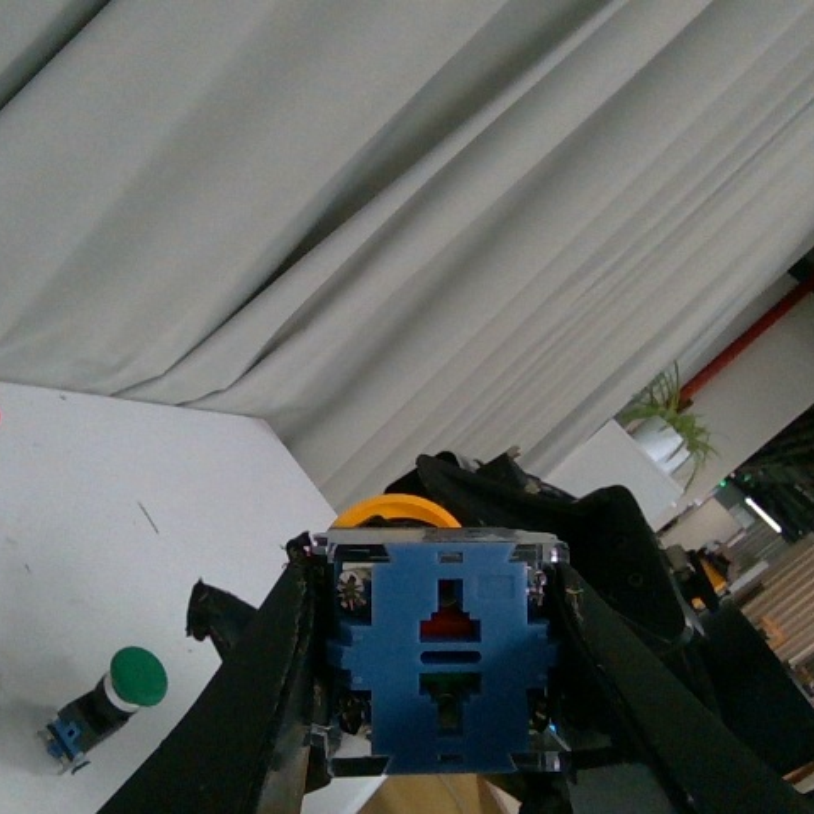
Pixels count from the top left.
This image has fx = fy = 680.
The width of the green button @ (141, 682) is 3.1 cm.
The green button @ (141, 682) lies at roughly 38.5 cm from the camera.
